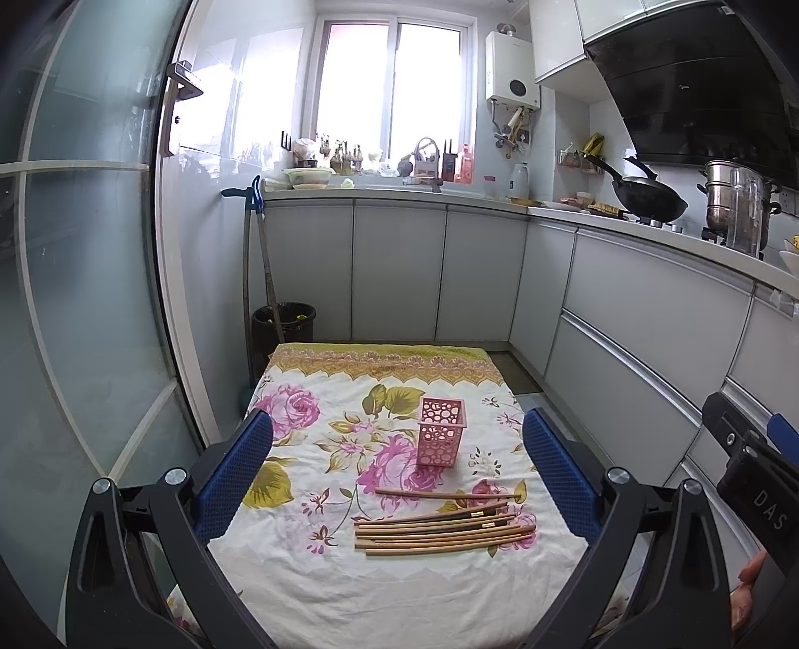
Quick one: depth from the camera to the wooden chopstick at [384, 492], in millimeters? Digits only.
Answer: 435
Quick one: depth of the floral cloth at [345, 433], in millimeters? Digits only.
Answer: 560
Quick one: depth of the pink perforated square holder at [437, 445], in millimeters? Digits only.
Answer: 478
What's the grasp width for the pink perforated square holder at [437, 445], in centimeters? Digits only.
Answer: 7
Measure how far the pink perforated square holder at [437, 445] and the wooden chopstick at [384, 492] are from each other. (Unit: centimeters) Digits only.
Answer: 12
